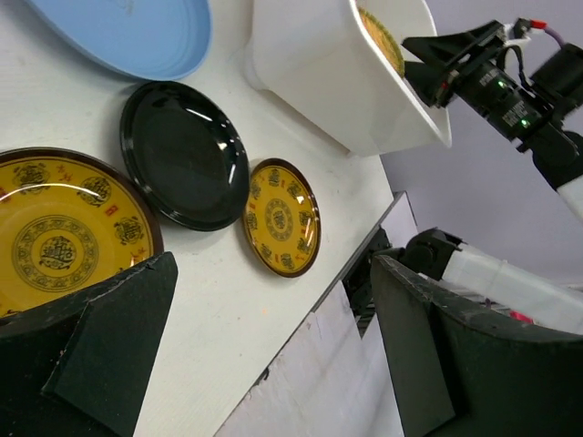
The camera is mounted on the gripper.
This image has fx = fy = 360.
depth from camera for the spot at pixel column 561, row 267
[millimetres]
754 millimetres
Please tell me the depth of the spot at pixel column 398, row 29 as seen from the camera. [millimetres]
655 millimetres
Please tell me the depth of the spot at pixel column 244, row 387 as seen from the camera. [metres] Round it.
0.37 metres
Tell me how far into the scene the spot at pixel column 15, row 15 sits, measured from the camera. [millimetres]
260 millimetres
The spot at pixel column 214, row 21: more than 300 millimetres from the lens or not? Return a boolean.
True
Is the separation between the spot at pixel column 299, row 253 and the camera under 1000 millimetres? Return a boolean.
True
